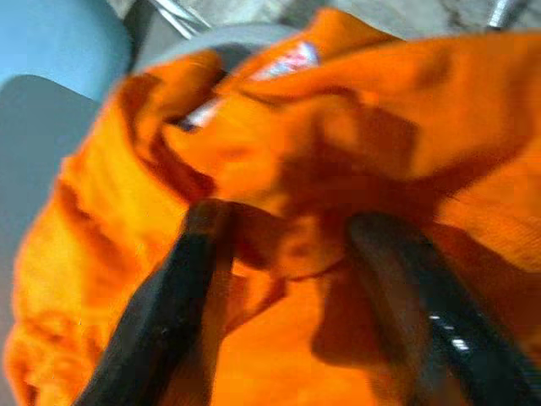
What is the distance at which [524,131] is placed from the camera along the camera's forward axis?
83 mm

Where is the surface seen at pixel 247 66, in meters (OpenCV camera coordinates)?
(-0.012, -0.062, 0.152)

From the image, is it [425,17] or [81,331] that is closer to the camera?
[81,331]

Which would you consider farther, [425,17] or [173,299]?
[425,17]

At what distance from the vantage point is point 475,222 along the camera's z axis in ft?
0.308

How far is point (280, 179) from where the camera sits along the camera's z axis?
0.097 m

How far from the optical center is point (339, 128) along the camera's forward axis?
9.6 cm

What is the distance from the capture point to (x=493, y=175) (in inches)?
3.62

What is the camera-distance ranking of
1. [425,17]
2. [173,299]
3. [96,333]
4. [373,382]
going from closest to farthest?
[173,299] → [373,382] → [96,333] → [425,17]

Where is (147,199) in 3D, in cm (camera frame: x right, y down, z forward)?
(-4.6, -0.2, 12.3)

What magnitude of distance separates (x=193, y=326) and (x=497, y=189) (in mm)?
84

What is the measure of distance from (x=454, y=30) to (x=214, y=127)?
828 mm

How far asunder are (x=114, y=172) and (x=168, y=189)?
3.4cm

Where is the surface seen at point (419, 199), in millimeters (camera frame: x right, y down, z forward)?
(42, -2, 101)

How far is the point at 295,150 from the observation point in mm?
95

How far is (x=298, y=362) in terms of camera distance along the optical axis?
0.106 meters

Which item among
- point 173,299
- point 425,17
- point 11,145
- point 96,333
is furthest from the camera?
point 425,17

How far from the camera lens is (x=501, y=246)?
3.55 inches

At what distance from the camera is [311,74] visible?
97 millimetres

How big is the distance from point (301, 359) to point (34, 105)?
361 mm

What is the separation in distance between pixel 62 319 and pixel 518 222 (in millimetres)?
193

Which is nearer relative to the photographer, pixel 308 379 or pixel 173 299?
pixel 173 299

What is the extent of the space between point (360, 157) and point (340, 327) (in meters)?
0.050
